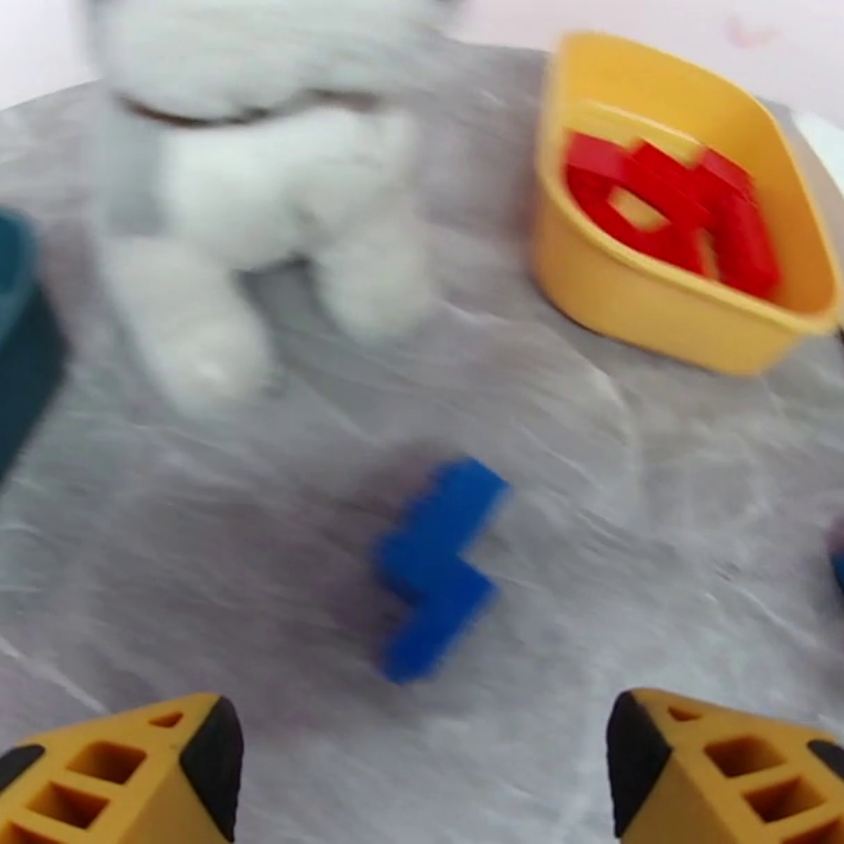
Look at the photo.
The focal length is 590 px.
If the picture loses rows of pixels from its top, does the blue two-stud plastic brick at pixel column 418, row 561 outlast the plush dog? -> Yes.
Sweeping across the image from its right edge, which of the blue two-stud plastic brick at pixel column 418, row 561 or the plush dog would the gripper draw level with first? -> The blue two-stud plastic brick.
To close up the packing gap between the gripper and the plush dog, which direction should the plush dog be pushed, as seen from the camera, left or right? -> Right.
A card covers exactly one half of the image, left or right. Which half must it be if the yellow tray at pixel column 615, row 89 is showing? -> Left.
